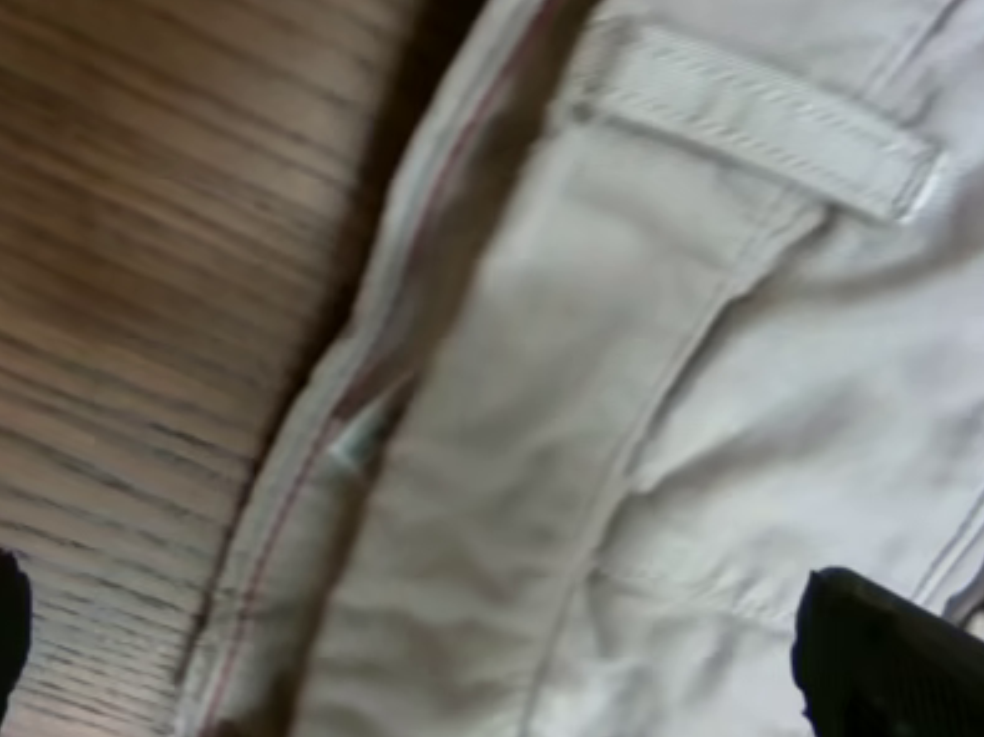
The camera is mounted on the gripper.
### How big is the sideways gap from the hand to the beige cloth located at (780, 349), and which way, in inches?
right: 2.3

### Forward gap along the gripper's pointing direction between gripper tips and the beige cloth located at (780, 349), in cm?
3.9

